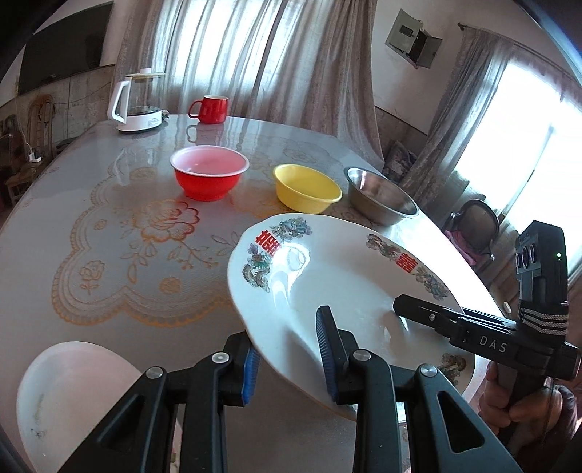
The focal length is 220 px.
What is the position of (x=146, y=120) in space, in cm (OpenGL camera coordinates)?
(-36.1, 33.6, -40.5)

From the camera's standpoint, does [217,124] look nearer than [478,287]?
No

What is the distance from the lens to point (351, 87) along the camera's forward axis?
1416mm

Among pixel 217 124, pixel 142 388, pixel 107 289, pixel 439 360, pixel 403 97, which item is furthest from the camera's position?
pixel 403 97

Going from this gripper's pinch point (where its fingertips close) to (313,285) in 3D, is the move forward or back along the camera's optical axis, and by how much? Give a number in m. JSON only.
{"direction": "forward", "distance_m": 0.031}

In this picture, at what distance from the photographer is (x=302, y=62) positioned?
4.068 ft

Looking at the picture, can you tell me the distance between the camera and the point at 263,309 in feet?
0.355

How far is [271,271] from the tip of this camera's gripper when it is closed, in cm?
2.9

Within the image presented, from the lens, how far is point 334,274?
0.176 meters

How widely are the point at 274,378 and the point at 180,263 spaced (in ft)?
0.475

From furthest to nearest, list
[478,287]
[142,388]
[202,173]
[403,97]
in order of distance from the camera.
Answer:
[403,97] → [478,287] → [202,173] → [142,388]

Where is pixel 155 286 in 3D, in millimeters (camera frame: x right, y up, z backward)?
(-127, -31, -184)

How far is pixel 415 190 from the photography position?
6.862 ft

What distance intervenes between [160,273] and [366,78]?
203.5cm

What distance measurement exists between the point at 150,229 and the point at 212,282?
10.9cm

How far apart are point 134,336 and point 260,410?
0.390ft

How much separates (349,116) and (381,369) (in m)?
1.976

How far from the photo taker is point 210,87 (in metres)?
1.248

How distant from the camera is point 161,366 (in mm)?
137

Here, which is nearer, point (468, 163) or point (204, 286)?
point (204, 286)

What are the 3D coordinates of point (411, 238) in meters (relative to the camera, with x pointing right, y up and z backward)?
(0.248, 0.032, -0.408)

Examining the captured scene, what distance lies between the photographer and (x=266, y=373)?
0.163 meters

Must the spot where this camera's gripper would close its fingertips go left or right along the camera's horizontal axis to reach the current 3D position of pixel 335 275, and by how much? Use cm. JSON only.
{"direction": "right", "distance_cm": 3.7}

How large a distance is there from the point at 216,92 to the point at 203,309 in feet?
5.757

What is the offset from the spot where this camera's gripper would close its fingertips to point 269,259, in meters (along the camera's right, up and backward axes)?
(-0.013, 0.031, -0.016)

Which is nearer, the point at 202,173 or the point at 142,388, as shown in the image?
the point at 142,388

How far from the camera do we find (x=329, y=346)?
0.083 metres
